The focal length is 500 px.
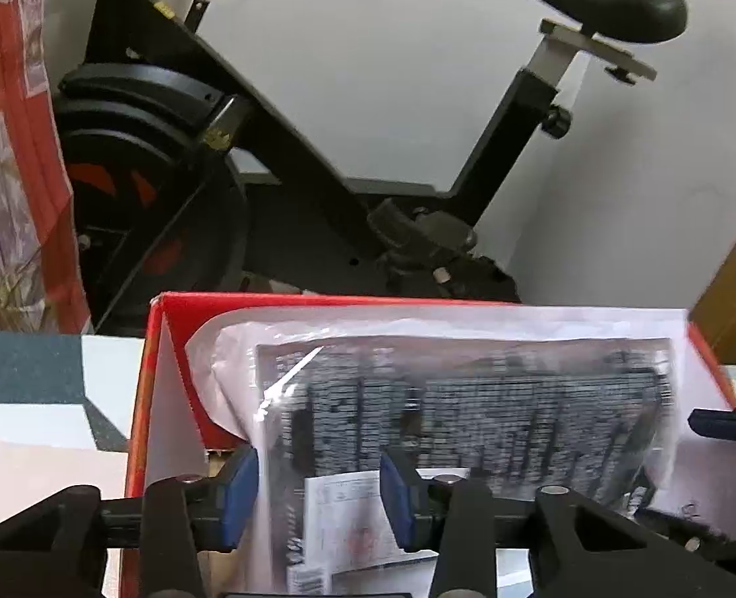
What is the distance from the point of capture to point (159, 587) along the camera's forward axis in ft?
0.180

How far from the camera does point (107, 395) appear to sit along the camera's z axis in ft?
0.930

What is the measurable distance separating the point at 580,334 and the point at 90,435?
282 mm

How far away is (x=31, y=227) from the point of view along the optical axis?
45.2 cm

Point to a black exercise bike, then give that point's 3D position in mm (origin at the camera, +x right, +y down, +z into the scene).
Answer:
[282,139], at (-116, -226, 664)

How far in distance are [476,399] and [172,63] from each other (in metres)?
0.587

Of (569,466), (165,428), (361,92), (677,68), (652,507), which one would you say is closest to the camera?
(165,428)

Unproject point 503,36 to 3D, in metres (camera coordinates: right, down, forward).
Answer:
(0.268, -0.502, 0.824)

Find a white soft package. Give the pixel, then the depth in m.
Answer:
(227, 344), 0.191 m

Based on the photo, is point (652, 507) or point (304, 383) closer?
point (304, 383)

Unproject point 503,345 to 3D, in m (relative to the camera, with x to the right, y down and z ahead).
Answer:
(0.061, 0.020, 0.217)

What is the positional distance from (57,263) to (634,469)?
2.078 feet

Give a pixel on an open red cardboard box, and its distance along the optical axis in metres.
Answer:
(158, 371), 0.165 metres

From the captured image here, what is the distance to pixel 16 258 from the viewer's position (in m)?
0.433

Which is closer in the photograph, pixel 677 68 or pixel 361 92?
pixel 677 68

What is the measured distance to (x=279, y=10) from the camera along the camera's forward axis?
2.488 feet

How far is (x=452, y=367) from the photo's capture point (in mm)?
207

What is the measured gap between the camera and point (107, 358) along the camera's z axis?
305mm

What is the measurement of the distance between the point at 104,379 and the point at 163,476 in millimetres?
178

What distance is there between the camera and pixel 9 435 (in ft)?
0.783
